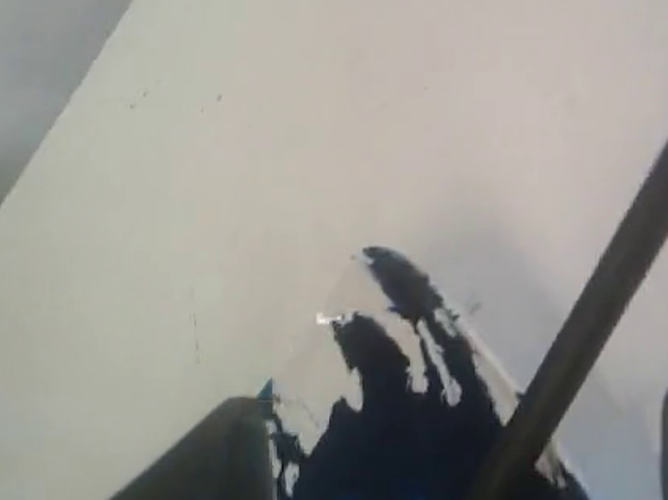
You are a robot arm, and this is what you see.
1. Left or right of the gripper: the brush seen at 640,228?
right
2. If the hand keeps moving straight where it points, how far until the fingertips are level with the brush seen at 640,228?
9.8 centimeters
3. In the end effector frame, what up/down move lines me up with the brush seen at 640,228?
up 0.3 centimeters
